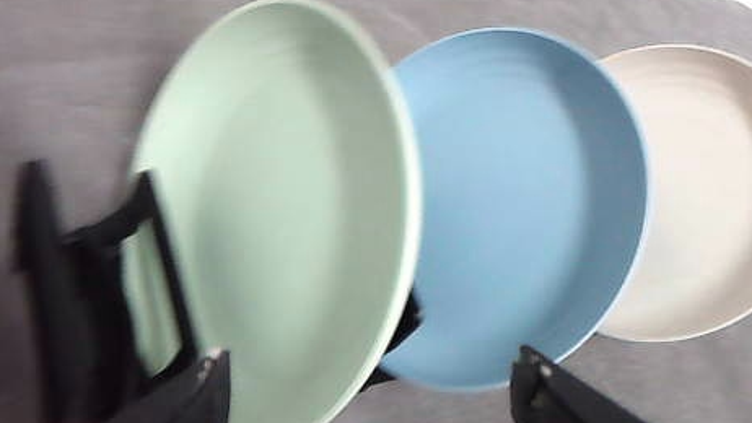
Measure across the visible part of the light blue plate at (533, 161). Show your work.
Actual size ~ 17.7 cm
Edges: (510, 366), (527, 32)
Size in pixels = sqrt((527 - 510)**2 + (366 - 32)**2) = 334 px
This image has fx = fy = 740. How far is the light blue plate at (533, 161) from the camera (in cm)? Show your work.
Distance from the camera = focal length * actual size / size in pixels = 740 * 17.7 / 334 = 39.2 cm
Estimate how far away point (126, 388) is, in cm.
35.5
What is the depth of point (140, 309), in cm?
38.2
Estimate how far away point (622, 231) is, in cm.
35.2
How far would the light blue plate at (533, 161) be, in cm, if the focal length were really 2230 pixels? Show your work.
Distance from the camera = focal length * actual size / size in pixels = 2230 * 17.7 / 334 = 118.2 cm
